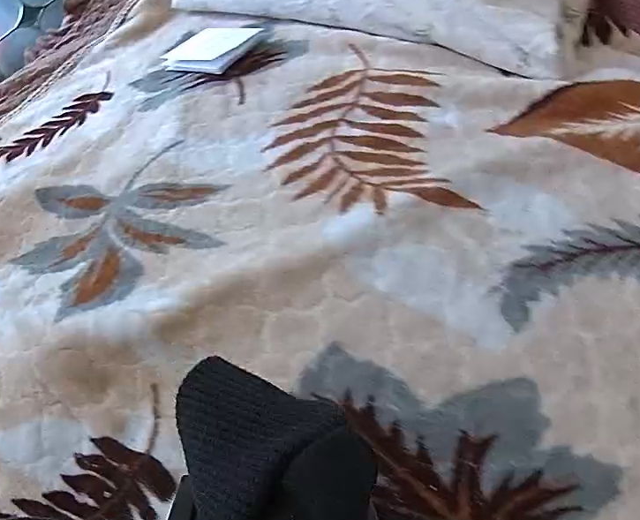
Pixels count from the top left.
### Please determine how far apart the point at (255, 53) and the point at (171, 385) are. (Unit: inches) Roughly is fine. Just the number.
12

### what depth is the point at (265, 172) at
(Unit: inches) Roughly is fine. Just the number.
14

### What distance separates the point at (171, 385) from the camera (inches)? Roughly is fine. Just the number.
10

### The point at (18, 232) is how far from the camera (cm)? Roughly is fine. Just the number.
36

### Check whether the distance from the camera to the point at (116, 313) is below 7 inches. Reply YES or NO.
NO

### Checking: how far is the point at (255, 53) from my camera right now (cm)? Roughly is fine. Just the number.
44

